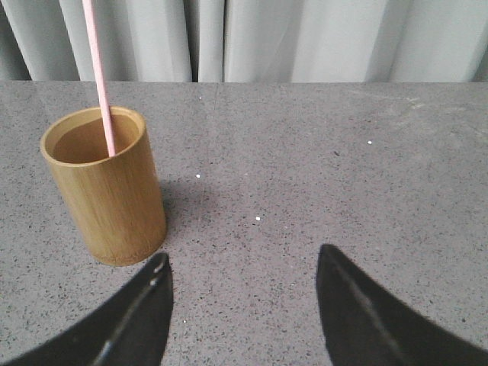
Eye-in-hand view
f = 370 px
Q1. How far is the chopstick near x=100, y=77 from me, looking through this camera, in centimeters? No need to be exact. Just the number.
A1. 32

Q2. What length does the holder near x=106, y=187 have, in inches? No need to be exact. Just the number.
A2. 6

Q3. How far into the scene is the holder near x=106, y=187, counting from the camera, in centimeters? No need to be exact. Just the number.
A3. 29

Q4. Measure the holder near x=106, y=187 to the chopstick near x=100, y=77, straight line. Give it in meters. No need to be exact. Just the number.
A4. 0.10

